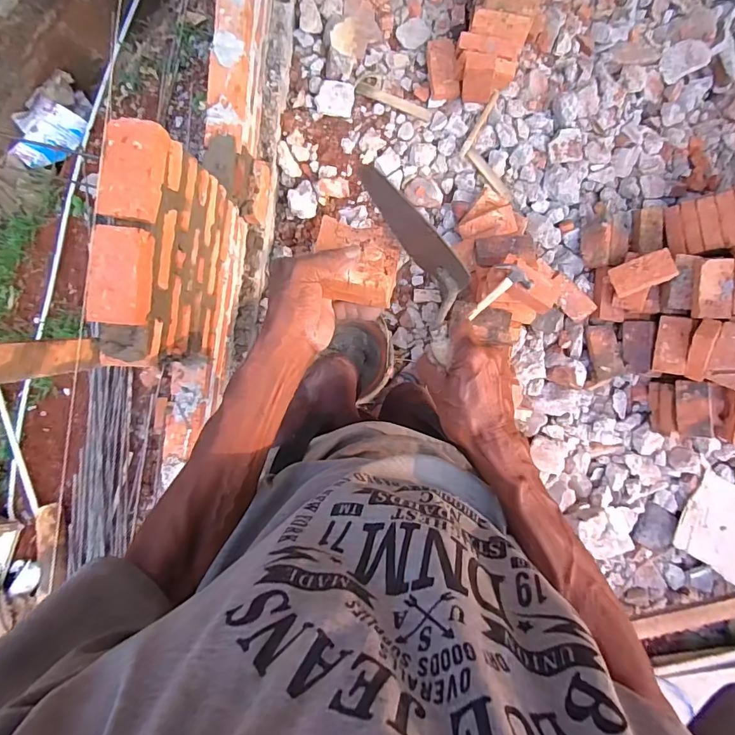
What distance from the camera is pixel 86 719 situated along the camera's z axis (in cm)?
19.5

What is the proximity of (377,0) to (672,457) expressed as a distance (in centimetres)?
164.3

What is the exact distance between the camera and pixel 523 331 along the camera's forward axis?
127.8 cm

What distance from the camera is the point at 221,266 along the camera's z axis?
109.4 centimetres

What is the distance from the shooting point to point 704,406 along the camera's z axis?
113.1 centimetres

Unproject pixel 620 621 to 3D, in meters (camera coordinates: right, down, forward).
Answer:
(0.199, 0.195, 0.352)

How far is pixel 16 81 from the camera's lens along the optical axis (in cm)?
188.7

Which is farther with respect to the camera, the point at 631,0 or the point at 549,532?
the point at 631,0

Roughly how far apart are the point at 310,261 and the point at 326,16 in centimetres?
122.7

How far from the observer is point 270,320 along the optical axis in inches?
15.19

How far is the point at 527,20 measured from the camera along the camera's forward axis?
1.07m

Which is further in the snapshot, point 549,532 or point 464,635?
point 549,532

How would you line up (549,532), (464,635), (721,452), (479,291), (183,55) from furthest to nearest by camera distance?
(183,55), (721,452), (479,291), (549,532), (464,635)

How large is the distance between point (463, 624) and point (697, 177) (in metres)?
1.58

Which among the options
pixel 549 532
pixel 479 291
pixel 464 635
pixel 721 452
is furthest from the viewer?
pixel 721 452

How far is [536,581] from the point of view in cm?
27.7

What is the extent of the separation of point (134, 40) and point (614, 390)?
8.230ft

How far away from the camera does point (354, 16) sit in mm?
1183

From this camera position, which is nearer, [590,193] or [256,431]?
[256,431]

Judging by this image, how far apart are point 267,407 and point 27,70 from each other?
2.45 meters

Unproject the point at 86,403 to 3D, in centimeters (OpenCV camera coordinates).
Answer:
(-104.6, 11.9, 175.0)

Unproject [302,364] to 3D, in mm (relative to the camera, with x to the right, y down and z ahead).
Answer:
(-58, -6, 408)

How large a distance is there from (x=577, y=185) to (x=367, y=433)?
1.14 metres
